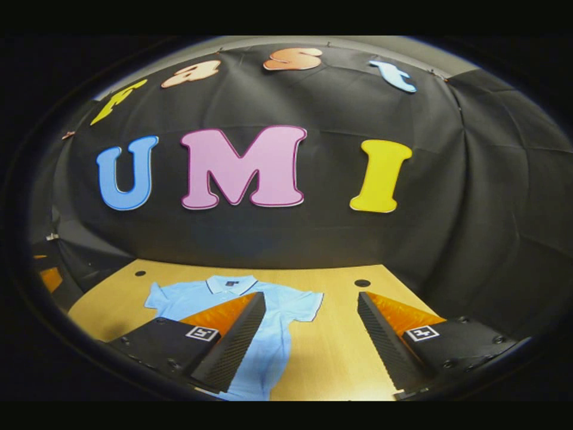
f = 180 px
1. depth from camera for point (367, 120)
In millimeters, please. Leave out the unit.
430
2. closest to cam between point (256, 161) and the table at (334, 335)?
table at (334, 335)
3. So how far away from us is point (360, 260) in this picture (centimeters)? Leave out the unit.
65.6
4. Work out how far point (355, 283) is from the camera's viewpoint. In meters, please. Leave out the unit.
0.560
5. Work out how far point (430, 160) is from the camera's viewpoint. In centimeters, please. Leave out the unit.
46.3
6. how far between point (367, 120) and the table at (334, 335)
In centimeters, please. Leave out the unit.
68.2
